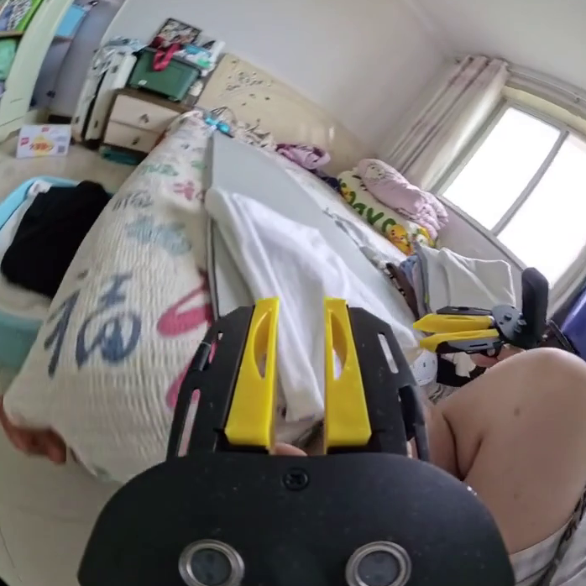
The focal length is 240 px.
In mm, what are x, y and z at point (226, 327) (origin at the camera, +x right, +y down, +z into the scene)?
(-29, 15, 99)

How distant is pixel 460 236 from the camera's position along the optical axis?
1653mm

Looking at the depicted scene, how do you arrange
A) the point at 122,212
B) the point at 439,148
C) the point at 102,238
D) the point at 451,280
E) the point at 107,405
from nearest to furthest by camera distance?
1. the point at 107,405
2. the point at 102,238
3. the point at 122,212
4. the point at 451,280
5. the point at 439,148

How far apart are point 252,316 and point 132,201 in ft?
1.116

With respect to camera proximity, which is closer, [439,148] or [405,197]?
[405,197]

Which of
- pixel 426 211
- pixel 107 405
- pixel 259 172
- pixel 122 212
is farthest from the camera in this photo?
pixel 426 211

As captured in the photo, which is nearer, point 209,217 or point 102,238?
point 102,238

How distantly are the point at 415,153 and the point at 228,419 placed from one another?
8.855 ft

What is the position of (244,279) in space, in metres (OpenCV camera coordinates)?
(-0.055, -0.016, 0.265)

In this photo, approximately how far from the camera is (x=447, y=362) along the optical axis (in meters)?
0.489

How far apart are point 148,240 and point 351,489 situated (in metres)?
0.304

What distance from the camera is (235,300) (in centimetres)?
23.6

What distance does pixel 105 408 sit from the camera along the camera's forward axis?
12.8 cm

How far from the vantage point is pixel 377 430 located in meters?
0.060

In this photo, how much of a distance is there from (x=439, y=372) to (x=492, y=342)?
32.9 cm

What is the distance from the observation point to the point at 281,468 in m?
0.048

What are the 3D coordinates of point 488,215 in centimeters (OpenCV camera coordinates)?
(177.6, -71.4, 163.6)

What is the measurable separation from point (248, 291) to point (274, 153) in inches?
75.82

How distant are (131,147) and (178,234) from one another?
168.0 centimetres

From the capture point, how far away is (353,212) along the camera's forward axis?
1.511 metres

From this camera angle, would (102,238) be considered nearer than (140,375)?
No

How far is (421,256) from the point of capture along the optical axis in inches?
26.82

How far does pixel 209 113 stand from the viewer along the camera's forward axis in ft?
4.477
